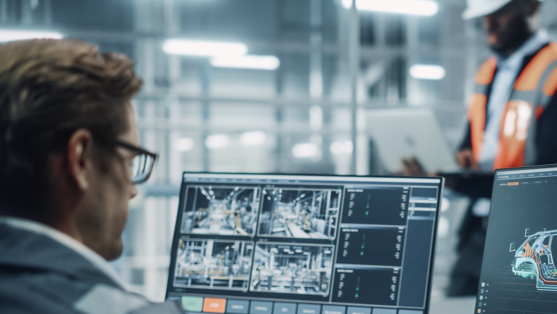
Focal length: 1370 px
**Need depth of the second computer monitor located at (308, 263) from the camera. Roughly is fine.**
276 cm.

